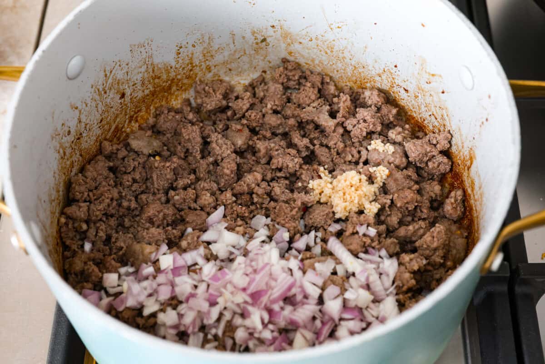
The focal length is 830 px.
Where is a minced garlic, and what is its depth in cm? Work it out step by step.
Pixel: (349, 191)
Edges: (313, 192), (381, 186)
Apparent size = √((381 − 313)² + (192 − 186)²) = 68 px
Actual size ≈ 3.8 cm
Depth = focal length × actual size ÷ apparent size = 830 × 3.8 ÷ 68 = 46.4 cm
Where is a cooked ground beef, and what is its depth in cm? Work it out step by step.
Pixel: (264, 179)
Edges: (70, 190), (449, 169)
Apparent size = √((449 − 70)² + (190 − 169)²) = 380 px
Actual size ≈ 21.6 cm
Depth = focal length × actual size ÷ apparent size = 830 × 21.6 ÷ 380 = 47.2 cm
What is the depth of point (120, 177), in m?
0.475
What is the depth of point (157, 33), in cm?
47.7
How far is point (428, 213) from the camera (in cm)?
45.9
